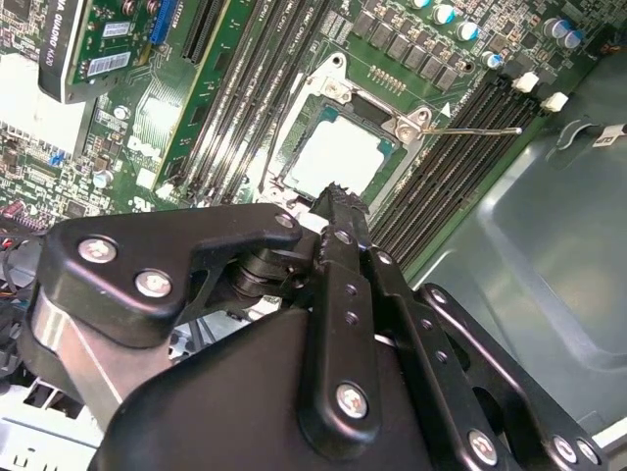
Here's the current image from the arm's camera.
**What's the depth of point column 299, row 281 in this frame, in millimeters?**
116 mm

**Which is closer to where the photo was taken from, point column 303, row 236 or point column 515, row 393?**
Point column 515, row 393

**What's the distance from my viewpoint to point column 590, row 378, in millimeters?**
136 mm

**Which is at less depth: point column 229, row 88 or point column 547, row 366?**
Point column 547, row 366

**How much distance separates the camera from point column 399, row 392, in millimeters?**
79 mm

